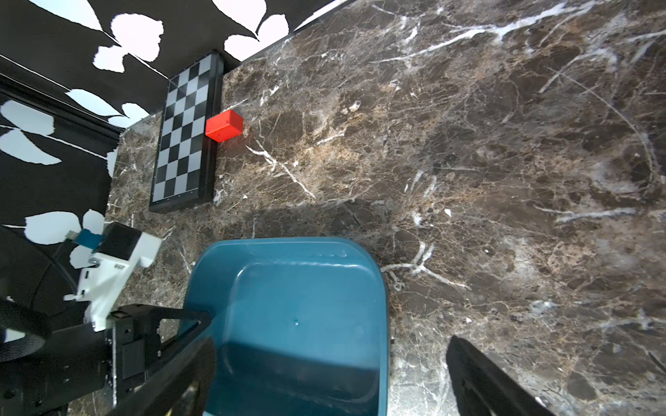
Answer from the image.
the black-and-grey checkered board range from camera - 437 mm
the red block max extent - 68 mm
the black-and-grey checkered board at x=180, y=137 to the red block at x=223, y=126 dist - 112 mm
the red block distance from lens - 389 mm
